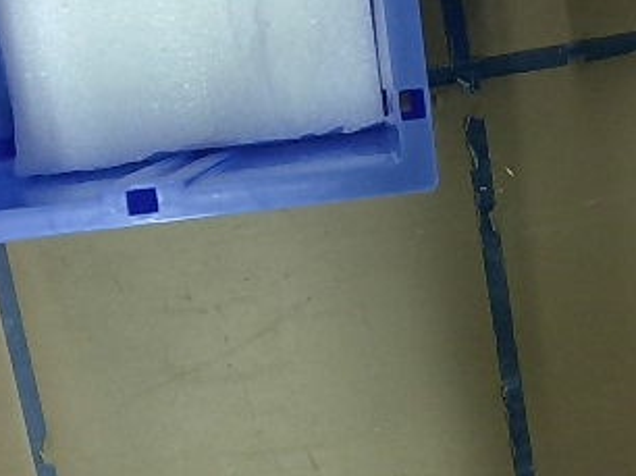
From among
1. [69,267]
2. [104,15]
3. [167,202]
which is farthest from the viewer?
[69,267]

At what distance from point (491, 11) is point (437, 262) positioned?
0.400ft

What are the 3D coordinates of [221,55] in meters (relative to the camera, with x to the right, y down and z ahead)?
(-0.043, -0.081, 0.428)

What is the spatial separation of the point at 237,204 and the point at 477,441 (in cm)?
22.1

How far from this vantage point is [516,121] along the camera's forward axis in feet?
1.501

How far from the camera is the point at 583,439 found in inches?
18.89

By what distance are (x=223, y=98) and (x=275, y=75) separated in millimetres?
25

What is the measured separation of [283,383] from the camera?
1.581ft

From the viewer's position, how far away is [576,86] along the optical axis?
0.454 meters

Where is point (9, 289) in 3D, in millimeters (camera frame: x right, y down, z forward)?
(-152, 26, 480)

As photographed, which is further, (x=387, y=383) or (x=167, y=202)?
(x=387, y=383)

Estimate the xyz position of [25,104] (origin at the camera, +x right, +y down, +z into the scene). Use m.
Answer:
(-0.130, -0.059, 0.434)

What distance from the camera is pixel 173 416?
48.7 cm

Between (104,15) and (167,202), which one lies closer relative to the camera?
(167,202)

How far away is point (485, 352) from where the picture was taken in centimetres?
47.5

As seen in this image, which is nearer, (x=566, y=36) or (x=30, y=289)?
(x=566, y=36)

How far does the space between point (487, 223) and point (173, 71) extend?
0.164 metres

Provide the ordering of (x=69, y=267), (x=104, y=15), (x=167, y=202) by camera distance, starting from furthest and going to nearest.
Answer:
(x=69, y=267)
(x=104, y=15)
(x=167, y=202)

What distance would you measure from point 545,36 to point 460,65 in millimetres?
42

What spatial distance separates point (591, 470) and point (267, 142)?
0.762 feet

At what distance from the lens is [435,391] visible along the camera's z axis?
1.573 ft

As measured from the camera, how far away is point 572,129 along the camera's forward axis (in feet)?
1.499

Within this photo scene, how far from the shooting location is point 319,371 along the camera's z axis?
480 mm
